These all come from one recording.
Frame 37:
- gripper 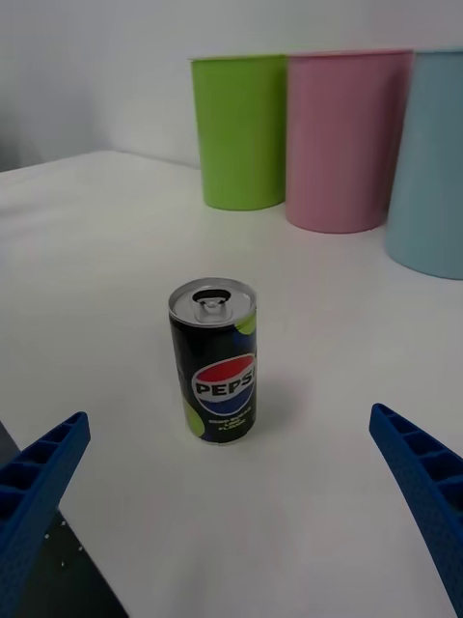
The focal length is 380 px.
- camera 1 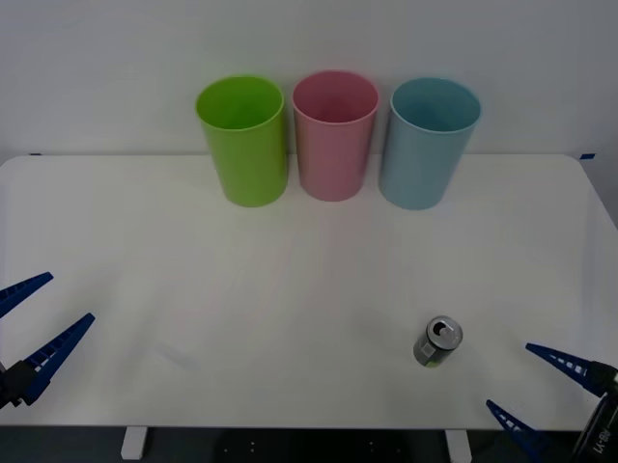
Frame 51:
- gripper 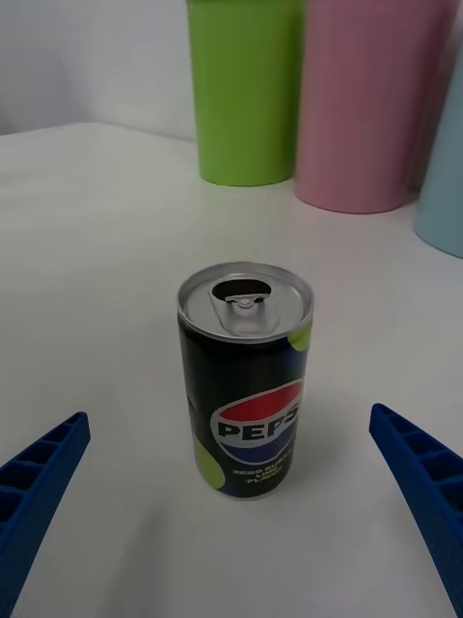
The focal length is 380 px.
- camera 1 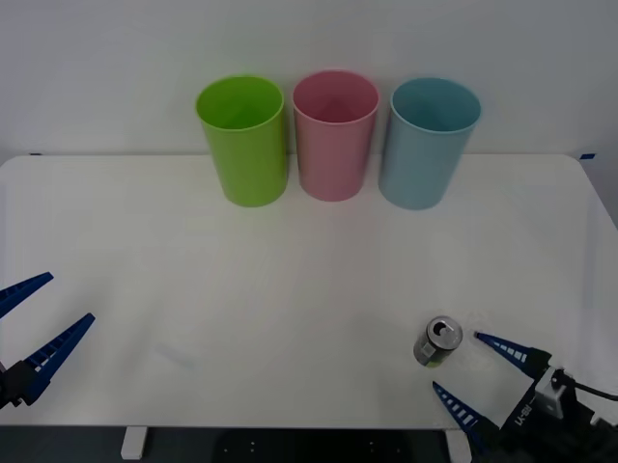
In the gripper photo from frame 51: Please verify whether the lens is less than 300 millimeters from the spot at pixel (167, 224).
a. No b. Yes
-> a. No
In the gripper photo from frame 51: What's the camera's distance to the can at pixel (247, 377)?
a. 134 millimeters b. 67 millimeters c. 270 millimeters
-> a. 134 millimeters
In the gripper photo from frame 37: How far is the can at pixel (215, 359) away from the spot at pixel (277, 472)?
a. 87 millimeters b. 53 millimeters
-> a. 87 millimeters
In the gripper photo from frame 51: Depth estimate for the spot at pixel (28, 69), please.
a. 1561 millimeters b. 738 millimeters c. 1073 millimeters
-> c. 1073 millimeters
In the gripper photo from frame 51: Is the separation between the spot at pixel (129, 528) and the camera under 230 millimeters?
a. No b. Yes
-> b. Yes
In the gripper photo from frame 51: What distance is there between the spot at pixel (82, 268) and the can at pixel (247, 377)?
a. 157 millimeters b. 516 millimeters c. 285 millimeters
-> c. 285 millimeters
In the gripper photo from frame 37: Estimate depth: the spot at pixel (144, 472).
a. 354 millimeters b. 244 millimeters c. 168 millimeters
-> b. 244 millimeters
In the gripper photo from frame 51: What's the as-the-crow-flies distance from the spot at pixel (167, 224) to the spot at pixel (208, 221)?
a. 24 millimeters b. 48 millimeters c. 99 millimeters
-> b. 48 millimeters
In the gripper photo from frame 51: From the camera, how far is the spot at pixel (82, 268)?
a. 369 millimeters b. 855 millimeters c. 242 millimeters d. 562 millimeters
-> a. 369 millimeters
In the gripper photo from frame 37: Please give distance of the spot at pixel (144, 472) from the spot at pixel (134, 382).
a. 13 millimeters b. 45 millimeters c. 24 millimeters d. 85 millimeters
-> d. 85 millimeters
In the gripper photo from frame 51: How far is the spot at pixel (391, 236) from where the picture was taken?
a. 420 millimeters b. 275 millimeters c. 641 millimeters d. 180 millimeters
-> a. 420 millimeters
